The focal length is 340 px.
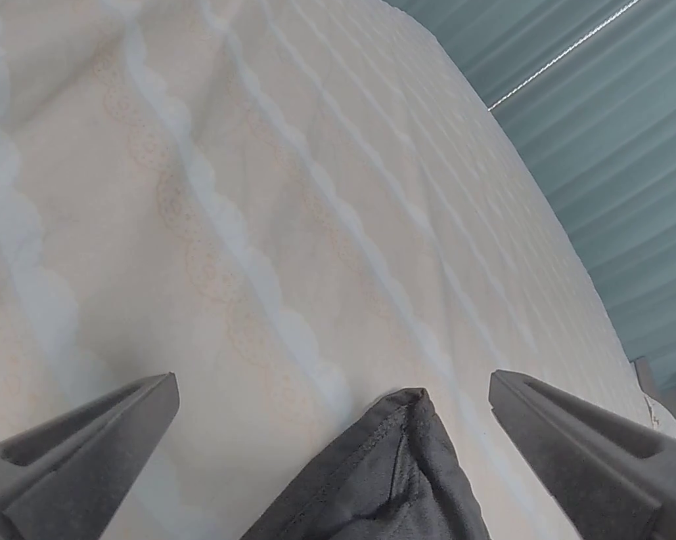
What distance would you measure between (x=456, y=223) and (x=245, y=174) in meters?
0.220

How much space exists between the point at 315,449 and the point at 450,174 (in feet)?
1.054

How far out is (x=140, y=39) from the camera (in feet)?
0.440

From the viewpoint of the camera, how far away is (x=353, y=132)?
0.806 feet

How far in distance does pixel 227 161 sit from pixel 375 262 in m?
0.100

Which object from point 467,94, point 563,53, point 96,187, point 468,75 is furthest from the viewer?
point 468,75

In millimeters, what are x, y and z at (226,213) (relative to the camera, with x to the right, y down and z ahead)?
(-48, -23, 140)

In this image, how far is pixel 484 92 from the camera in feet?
3.774

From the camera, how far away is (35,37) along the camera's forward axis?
93 mm

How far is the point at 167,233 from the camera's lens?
0.389ft

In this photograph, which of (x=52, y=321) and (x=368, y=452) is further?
(x=368, y=452)

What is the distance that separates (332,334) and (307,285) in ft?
0.081

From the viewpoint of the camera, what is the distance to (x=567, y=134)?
106.4cm

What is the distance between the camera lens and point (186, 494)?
0.092m

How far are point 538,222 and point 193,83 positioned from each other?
2.274 ft

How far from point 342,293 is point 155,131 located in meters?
0.116

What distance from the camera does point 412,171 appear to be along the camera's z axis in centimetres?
28.8

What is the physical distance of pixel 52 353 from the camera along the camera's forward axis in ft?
0.263

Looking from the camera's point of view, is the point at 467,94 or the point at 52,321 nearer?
the point at 52,321

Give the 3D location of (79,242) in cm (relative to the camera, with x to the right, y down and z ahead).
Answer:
(-8.5, -0.6, 9.5)

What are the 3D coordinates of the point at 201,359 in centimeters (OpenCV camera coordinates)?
(-4.6, 3.2, 11.2)

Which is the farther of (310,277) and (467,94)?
(467,94)

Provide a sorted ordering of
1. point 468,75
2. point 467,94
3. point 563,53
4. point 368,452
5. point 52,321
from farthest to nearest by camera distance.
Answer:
point 468,75 > point 563,53 > point 467,94 > point 368,452 > point 52,321
